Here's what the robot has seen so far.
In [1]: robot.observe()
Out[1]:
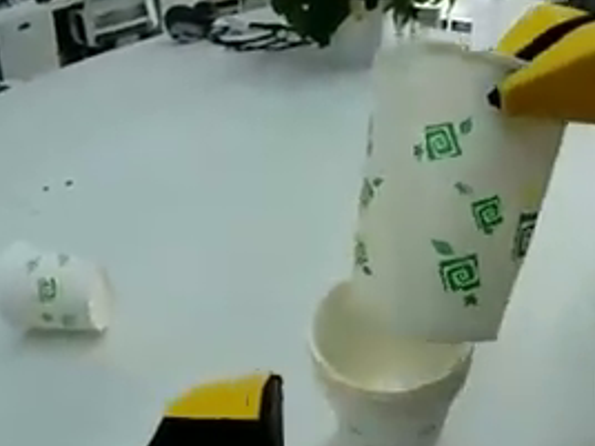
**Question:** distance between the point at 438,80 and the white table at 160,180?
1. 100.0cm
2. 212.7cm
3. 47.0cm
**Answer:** 3

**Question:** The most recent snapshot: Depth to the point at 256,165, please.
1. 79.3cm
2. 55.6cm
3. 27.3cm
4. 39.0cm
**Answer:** 2

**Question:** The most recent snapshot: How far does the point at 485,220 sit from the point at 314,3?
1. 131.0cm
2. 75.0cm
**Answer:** 2

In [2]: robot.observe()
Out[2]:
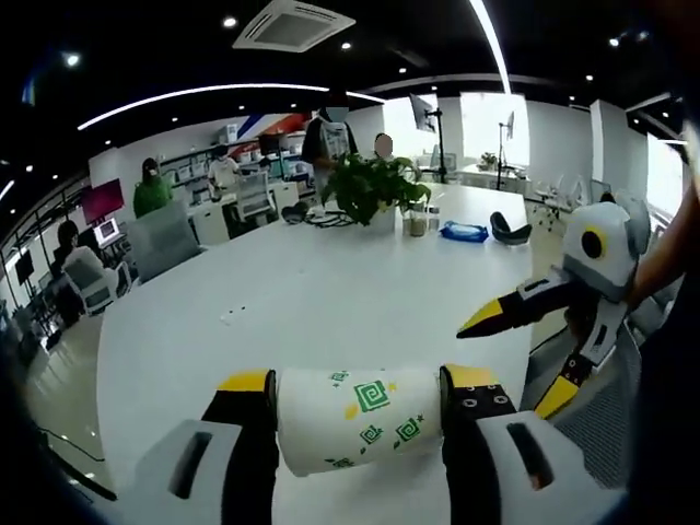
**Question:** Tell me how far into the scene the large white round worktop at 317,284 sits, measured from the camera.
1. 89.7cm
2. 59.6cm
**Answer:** 2

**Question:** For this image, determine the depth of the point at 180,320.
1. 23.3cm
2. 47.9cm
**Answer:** 2

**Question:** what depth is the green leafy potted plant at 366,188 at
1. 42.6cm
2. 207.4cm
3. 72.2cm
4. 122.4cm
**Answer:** 3

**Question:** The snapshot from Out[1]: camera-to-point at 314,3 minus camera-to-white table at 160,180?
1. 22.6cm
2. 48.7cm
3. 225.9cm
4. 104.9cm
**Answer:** 1

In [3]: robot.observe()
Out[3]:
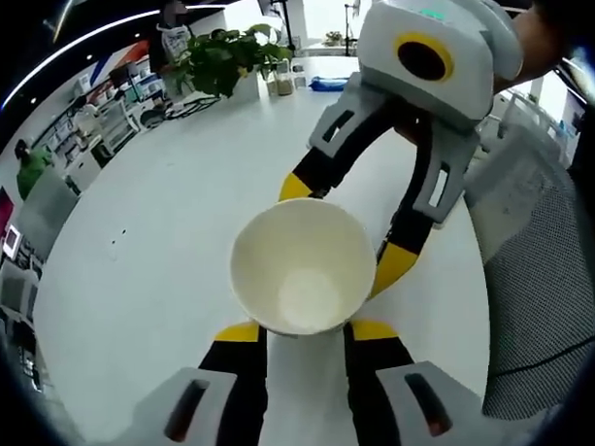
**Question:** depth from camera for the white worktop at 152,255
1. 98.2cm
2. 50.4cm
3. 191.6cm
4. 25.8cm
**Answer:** 4

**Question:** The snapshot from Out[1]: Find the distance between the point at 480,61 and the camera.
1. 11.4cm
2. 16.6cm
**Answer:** 1

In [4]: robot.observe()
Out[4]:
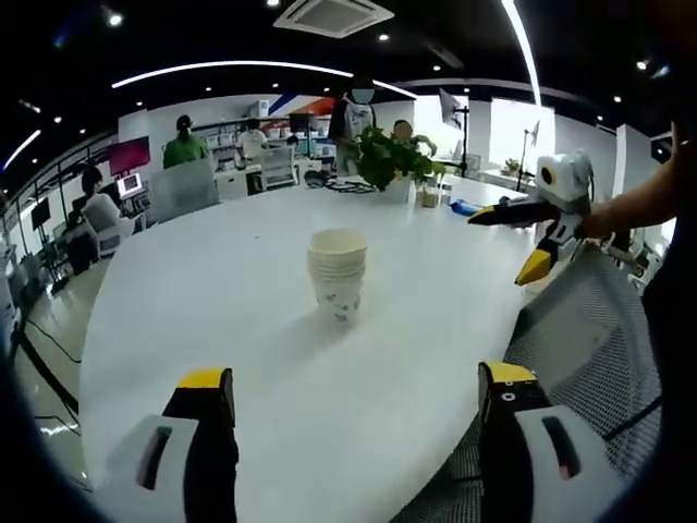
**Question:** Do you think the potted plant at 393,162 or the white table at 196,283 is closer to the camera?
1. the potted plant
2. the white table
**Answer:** 2

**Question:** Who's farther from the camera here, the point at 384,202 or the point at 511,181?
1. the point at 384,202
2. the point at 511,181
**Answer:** 2

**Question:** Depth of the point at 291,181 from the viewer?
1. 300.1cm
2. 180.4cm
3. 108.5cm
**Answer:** 1

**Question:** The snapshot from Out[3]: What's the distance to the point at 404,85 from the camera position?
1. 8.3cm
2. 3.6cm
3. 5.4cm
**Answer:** 1

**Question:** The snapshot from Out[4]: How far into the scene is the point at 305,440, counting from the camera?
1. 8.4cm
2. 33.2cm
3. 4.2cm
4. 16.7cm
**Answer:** 4

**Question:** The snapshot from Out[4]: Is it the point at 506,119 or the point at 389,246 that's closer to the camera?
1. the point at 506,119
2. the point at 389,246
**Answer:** 2

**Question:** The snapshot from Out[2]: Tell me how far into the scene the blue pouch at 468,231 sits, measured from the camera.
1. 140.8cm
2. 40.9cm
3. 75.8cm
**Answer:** 3

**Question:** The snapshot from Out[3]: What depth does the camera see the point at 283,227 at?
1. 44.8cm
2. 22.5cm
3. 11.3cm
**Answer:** 3

